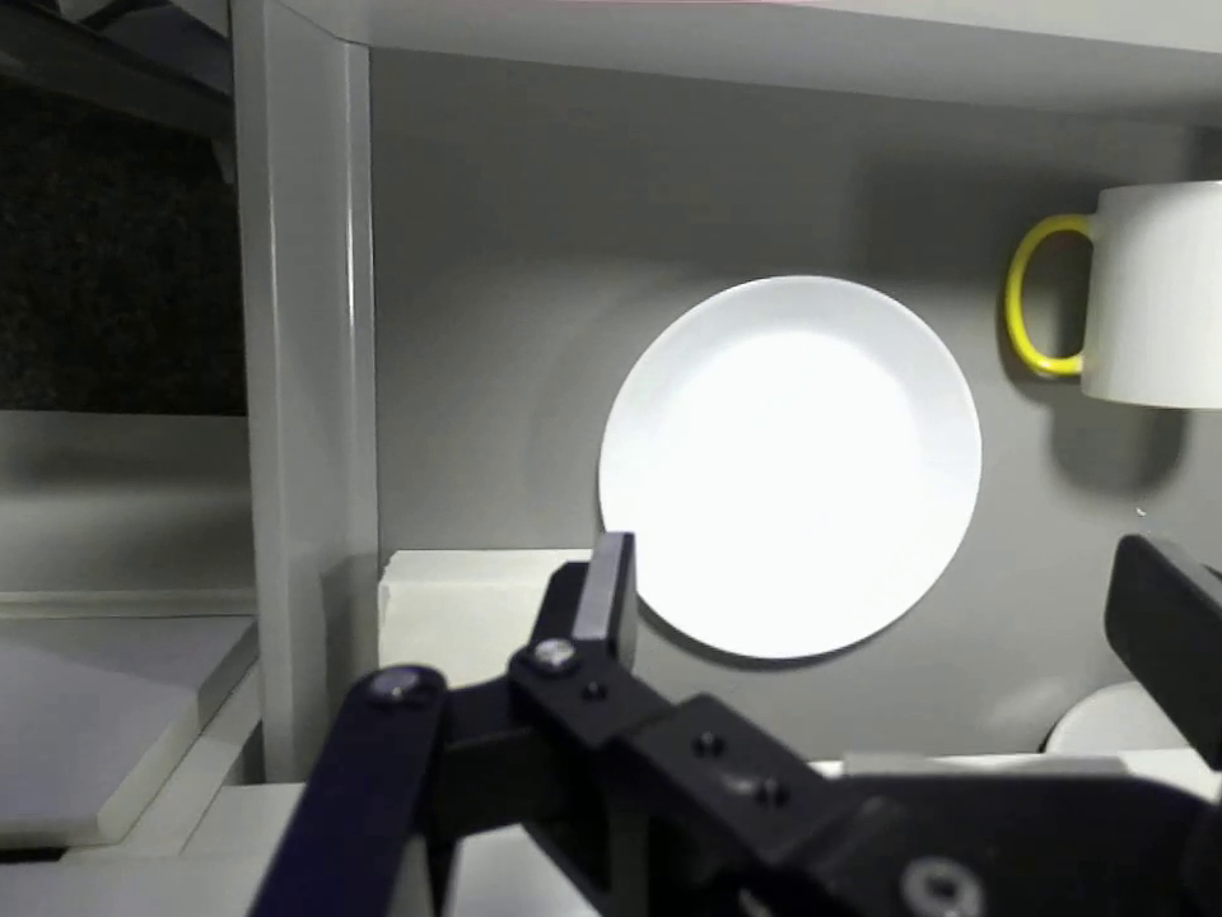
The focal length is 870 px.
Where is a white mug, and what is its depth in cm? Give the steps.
Position in the image: (1189, 301)
Endpoints: (1153, 185), (1153, 406)
Apparent size = 406 - 185 = 221 px
Real size: about 9.7 cm
Distance = focal length * real size / apparent size = 870 * 9.7 / 221 = 38.2 cm
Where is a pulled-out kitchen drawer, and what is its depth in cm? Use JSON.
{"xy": [308, 320], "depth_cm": 34.6}
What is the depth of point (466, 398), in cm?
40.4
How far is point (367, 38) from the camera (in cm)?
35.0
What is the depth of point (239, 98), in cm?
30.3
